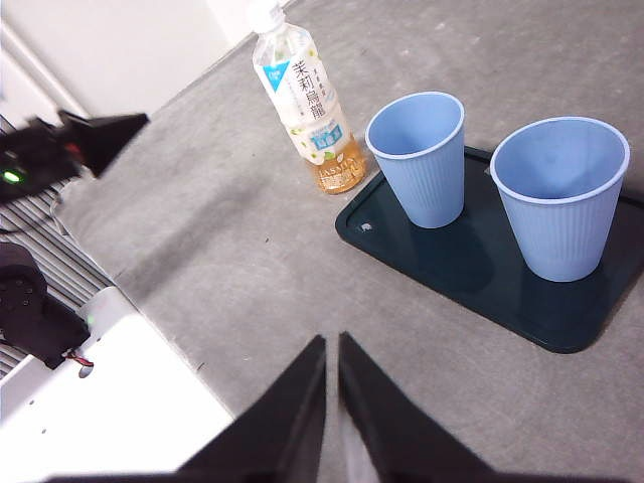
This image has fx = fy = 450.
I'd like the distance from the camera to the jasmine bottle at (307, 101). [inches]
About 16.7in.
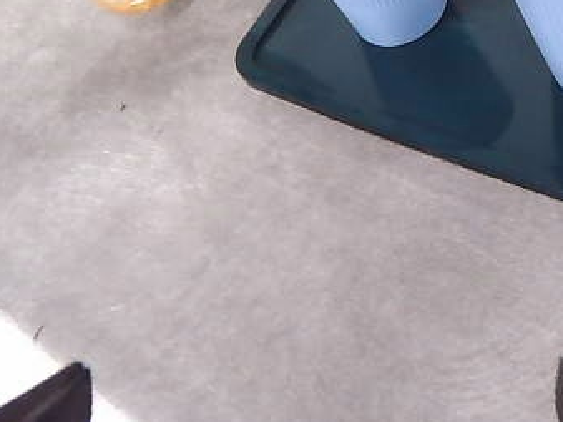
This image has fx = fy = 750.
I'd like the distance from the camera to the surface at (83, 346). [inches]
About 16.5in.
